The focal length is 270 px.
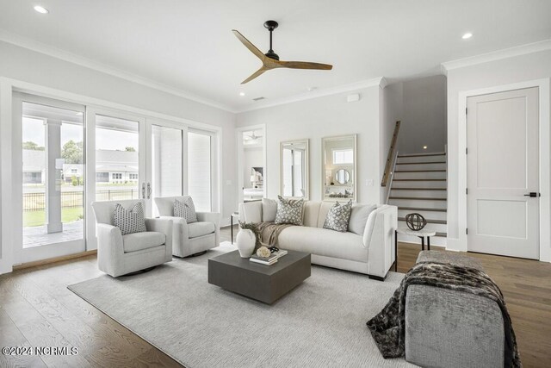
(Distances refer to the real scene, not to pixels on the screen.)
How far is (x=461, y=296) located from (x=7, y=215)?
4.76 meters

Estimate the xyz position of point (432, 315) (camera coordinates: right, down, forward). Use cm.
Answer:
(95, 79, 160)

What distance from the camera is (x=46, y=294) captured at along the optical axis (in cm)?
268

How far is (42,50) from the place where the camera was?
355cm

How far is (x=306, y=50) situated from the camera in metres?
3.73

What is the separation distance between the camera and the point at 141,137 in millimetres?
4793

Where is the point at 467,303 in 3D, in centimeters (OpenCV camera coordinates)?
(111, 69, 153)

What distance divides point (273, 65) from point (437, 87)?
654cm

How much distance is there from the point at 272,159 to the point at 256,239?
3.50 meters

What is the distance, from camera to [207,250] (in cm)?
429

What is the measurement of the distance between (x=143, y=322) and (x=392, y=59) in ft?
15.0

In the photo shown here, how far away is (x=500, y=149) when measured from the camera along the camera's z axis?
391 cm

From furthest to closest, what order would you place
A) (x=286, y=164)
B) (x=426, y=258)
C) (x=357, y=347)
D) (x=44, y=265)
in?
(x=286, y=164) > (x=44, y=265) > (x=426, y=258) > (x=357, y=347)

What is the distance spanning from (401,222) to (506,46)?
3.09m

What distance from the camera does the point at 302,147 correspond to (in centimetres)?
575

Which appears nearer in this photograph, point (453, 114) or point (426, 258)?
point (426, 258)

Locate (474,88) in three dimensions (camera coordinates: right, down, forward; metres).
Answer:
(3.06, -1.47, 4.07)

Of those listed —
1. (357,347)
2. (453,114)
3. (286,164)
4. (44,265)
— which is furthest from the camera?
(286,164)

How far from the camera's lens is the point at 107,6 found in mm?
2719

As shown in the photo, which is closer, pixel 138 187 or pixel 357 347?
pixel 357 347

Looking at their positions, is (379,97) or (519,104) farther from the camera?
(379,97)

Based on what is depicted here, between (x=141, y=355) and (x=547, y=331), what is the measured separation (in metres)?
2.96

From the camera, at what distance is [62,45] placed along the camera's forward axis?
3529mm
